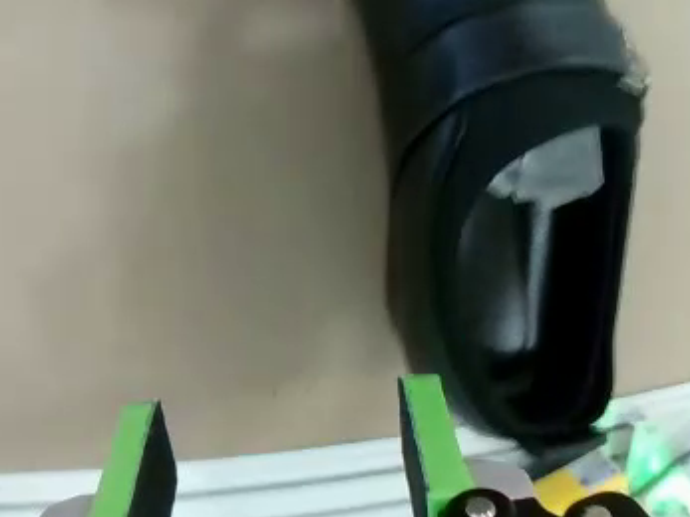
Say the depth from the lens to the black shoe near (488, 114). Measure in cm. 18.4 cm.
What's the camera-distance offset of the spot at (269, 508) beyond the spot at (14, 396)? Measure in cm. 21.0 cm.
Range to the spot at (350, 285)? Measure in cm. 28.8 cm.
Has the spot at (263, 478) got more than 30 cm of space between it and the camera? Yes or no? Yes.
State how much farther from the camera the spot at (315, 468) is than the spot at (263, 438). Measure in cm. 17.3 cm.
